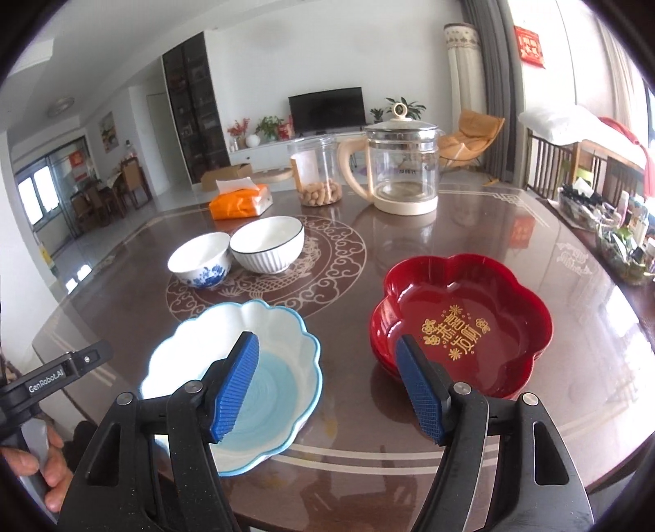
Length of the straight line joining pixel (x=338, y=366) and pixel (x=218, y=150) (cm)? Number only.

349.7

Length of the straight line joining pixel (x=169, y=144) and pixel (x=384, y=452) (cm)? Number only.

498.9

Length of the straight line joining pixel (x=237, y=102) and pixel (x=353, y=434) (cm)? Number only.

353.4

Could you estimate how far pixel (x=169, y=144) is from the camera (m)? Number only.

3.500

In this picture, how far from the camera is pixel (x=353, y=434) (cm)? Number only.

17.9

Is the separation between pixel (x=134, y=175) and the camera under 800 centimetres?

Yes.

